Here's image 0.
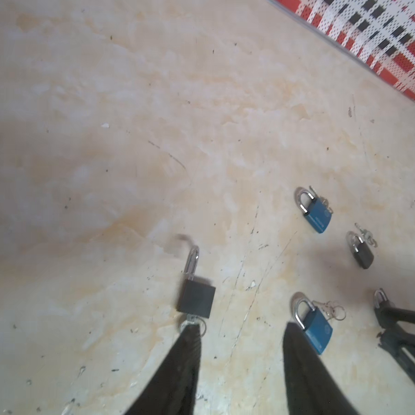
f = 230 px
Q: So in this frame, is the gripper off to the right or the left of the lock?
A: left
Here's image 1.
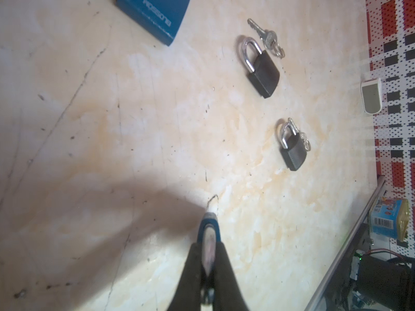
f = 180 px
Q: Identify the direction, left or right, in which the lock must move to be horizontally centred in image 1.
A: left
